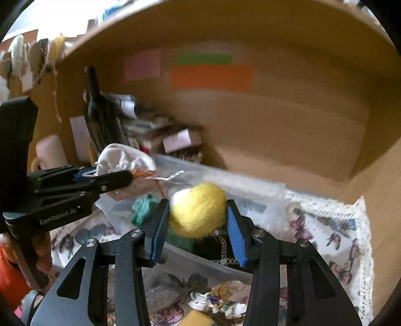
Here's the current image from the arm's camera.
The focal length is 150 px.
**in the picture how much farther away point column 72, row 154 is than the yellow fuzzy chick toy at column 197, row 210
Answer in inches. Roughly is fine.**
10 inches.

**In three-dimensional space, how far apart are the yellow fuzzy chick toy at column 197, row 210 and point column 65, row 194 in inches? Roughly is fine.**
4 inches.

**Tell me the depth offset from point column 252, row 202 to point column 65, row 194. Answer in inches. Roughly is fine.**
-8 inches.

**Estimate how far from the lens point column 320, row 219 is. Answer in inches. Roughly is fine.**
9 inches.

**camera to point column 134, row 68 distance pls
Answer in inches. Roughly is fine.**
15 inches.

